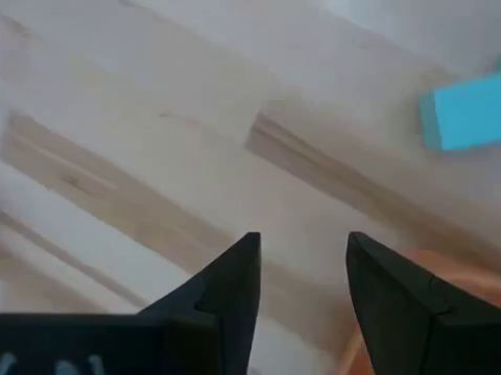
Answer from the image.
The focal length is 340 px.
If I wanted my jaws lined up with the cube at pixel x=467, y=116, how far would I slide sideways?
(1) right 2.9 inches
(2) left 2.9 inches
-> 1
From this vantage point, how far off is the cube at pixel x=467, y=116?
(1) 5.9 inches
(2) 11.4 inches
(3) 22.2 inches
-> 1
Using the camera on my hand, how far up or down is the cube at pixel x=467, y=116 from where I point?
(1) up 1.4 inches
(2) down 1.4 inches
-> 1
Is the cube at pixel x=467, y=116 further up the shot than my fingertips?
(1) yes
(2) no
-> 1
